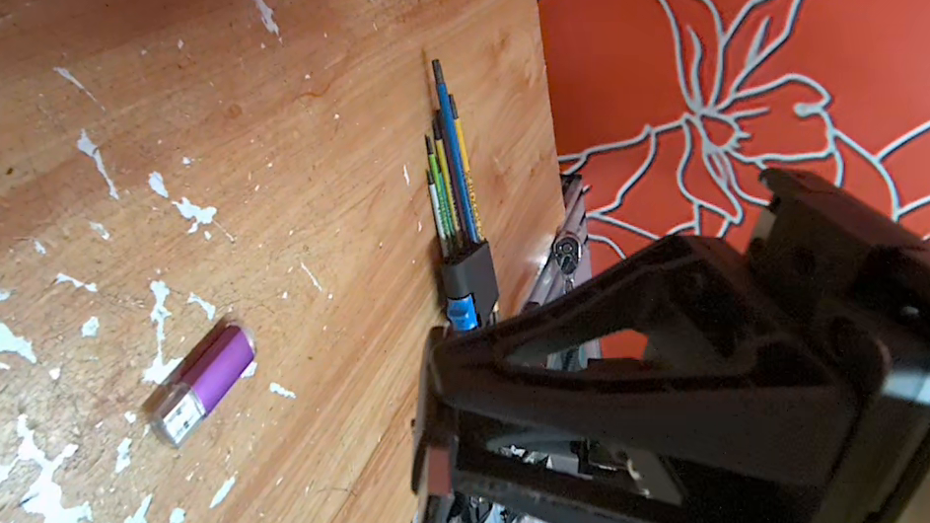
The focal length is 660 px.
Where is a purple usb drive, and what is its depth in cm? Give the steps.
Location: (220, 359)
Edge pixels: (160, 432), (243, 331)
Size in pixels = √((243 − 160)² + (432 − 331)²) = 131 px
Physical size ≈ 4.7 cm
Distance = focal length × physical size ÷ size in pixels = 660 × 4.7 ÷ 131 = 23.7 cm
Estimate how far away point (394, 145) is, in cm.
38.6
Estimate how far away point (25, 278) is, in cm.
19.4
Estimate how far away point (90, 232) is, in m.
0.213
